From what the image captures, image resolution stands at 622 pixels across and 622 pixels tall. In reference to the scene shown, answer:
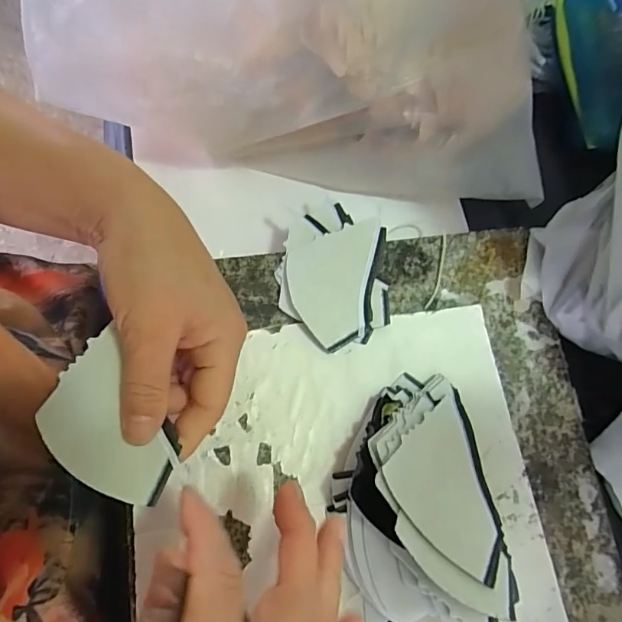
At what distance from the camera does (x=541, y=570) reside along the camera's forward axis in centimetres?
28.1

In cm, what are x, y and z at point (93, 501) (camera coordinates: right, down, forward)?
(-17.1, 15.0, 34.4)

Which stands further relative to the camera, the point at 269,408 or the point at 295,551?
the point at 269,408

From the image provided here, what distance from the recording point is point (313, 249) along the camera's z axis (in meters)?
0.319

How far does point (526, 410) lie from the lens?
1.005 ft

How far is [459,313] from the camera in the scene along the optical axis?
0.322 meters

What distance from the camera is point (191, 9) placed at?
224 millimetres

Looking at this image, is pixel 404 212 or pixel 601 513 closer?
pixel 601 513

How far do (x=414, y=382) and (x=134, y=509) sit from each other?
0.639 ft

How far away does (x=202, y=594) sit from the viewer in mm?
168

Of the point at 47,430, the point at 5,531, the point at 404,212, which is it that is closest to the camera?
the point at 47,430

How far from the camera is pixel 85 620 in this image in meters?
0.327

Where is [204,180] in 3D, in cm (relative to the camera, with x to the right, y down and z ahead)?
(-8.7, -10.7, 36.9)

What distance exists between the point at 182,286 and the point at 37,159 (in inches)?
4.01

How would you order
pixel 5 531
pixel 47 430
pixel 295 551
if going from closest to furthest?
pixel 295 551, pixel 47 430, pixel 5 531

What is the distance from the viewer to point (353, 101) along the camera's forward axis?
0.288 m

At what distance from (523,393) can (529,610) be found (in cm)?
12.9

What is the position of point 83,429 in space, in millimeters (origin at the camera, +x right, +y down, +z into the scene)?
(-115, 60, 223)

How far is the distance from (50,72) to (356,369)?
0.854 ft

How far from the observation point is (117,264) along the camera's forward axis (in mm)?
213

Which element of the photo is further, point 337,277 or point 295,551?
point 337,277

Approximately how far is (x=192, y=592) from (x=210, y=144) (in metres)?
0.283

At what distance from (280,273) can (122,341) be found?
0.130m
